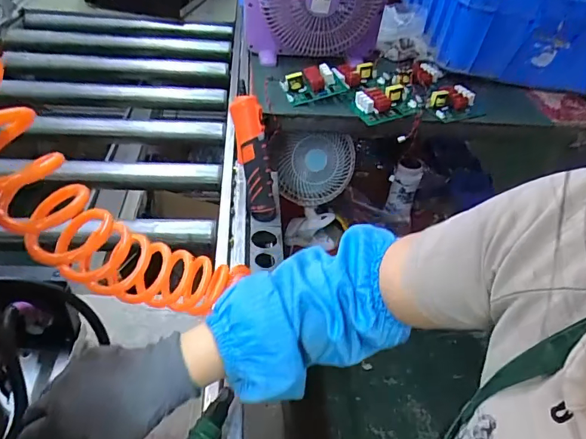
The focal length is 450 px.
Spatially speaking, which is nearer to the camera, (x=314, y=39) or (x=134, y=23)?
(x=314, y=39)

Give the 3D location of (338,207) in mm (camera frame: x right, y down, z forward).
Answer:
(119, -32, 1168)

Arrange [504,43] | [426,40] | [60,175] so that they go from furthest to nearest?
[426,40] → [504,43] → [60,175]

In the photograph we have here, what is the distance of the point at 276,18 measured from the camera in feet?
3.135

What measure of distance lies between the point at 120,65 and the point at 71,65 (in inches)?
4.32

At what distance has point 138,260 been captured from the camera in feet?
1.298

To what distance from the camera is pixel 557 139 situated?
0.964m

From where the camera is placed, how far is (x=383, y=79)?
995 millimetres

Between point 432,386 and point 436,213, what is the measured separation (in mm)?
486

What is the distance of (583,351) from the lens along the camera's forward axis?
0.181 m

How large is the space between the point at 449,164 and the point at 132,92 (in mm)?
927

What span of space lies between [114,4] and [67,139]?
1.743 feet

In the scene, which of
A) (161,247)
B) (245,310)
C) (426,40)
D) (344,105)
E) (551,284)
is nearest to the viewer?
(551,284)

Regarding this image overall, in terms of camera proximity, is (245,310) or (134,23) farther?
(134,23)

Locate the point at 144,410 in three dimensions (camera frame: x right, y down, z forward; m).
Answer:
(-0.115, 0.148, 0.348)

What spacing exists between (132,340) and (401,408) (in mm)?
925

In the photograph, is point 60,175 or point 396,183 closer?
point 60,175

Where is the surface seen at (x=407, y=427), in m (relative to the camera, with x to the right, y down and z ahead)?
(0.303, 0.552, 1.191)

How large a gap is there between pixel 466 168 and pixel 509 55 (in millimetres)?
454

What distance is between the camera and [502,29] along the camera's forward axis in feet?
3.177

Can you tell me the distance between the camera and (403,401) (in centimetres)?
122.4

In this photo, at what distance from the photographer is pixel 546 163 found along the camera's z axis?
3.269ft

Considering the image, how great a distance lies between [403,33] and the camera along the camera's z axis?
3.680 feet
